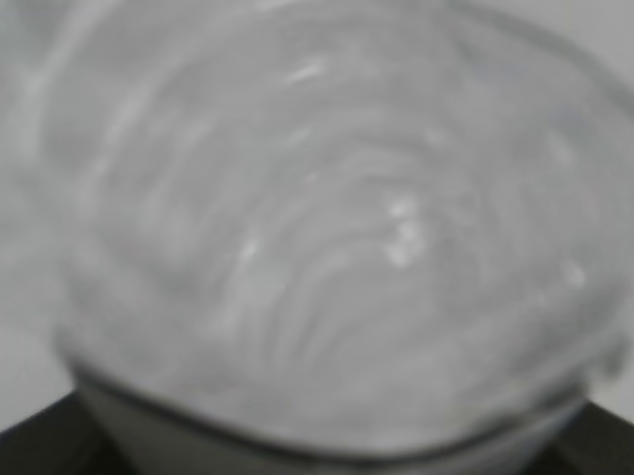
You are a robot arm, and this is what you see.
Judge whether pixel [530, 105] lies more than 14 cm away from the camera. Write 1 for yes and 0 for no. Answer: 1
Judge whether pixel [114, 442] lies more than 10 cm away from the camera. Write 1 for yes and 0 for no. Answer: 0
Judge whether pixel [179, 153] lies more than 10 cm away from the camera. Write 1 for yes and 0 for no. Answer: 1
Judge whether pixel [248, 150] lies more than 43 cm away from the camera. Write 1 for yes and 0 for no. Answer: 0
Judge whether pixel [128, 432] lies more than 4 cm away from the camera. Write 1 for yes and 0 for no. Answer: 1
